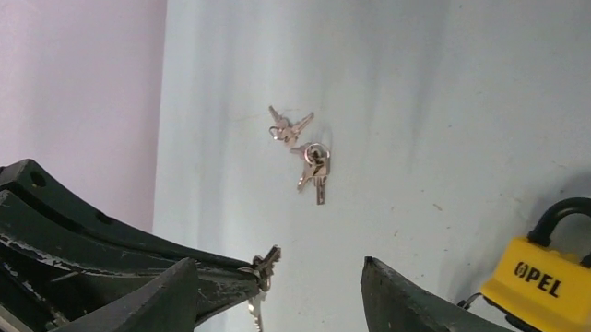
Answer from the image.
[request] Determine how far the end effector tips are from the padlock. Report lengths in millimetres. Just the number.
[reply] 126
